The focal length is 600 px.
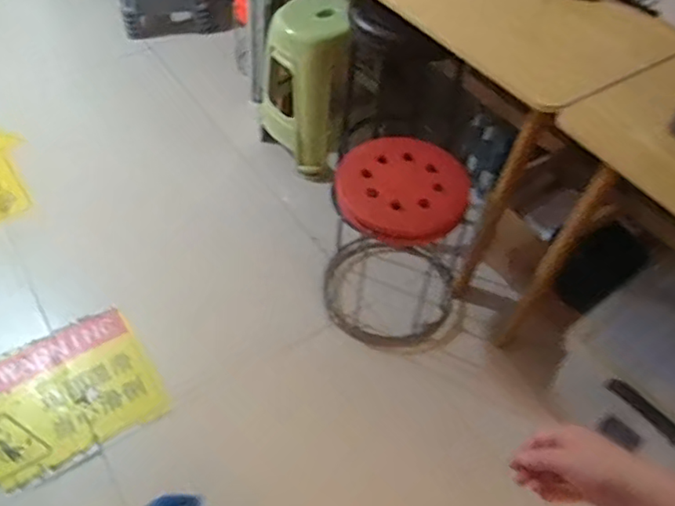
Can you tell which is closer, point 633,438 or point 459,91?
point 633,438

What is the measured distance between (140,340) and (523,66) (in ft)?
4.081

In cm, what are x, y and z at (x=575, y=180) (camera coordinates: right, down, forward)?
(74.8, -22.9, 191.1)

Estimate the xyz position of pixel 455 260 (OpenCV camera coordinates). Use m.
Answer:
(0.362, 0.023, 1.843)

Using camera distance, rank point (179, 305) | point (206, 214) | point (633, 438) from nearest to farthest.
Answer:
point (633, 438) < point (179, 305) < point (206, 214)

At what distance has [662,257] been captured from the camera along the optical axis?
1.456 metres

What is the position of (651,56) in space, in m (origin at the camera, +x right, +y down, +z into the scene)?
(0.724, -0.456, 1.409)

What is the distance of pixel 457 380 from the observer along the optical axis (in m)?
1.670

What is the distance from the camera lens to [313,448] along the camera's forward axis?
5.385ft

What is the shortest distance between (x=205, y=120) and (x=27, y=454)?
137.2cm

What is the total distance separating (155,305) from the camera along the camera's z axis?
1756 mm

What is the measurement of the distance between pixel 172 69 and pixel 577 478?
2462 millimetres

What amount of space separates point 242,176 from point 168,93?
25.52 inches

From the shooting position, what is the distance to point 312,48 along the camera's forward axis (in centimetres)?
178.5

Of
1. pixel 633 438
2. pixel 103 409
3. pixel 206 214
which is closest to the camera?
pixel 633 438

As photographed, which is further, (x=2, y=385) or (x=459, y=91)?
(x=459, y=91)

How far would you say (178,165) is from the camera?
2.147 meters

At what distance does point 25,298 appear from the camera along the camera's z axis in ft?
5.813

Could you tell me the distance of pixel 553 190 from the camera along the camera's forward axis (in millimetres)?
1972

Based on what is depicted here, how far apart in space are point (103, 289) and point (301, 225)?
2.131 feet

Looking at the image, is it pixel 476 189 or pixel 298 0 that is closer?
pixel 298 0

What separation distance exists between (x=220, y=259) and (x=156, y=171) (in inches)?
19.29

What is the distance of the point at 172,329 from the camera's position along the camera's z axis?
1.712 metres
